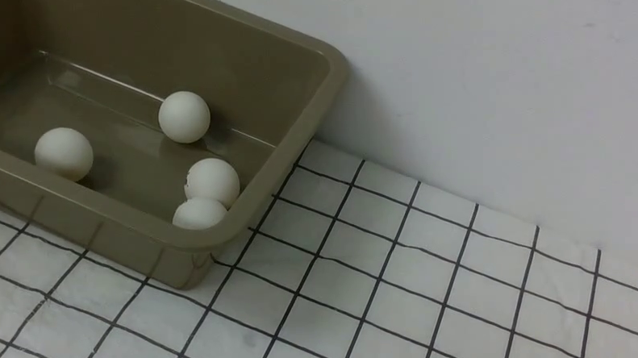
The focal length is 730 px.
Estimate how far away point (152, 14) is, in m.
0.57
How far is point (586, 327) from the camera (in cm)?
50.9
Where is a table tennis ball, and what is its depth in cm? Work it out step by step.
Location: (62, 147)
Opposite edges: (39, 140), (92, 164)
Apparent span = √((92 − 39)² + (164 − 140)²) = 58 px
Actual span ≈ 4.1 cm
Distance = focal length × actual span ÷ apparent span = 730 × 4.1 ÷ 58 = 51.6 cm
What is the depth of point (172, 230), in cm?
40.8
